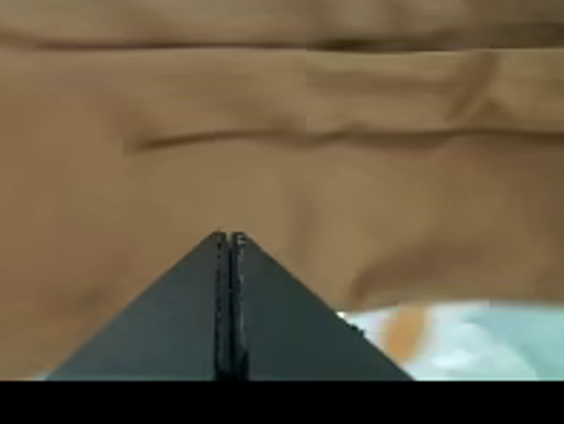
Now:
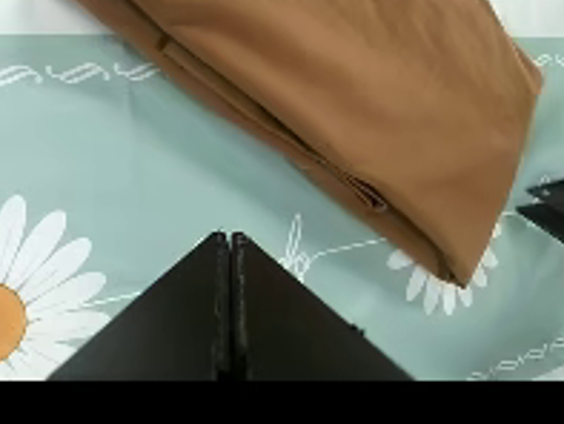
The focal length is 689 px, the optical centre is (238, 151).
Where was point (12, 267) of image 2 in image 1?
out of view
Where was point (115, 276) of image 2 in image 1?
out of view
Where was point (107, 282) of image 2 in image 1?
out of view
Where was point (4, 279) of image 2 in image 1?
out of view
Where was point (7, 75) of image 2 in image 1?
out of view
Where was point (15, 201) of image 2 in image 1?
out of view
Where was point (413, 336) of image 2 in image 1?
out of view
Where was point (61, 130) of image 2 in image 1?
out of view
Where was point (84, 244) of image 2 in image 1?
out of view
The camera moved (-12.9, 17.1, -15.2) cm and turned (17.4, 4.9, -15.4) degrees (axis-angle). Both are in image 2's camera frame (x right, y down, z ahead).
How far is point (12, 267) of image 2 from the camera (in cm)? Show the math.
In image 1: out of view, so can't triangulate
Depth by eye ≈ 31.8 cm
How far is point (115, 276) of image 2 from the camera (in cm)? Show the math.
In image 1: out of view, so can't triangulate
Depth by eye ≈ 34.6 cm
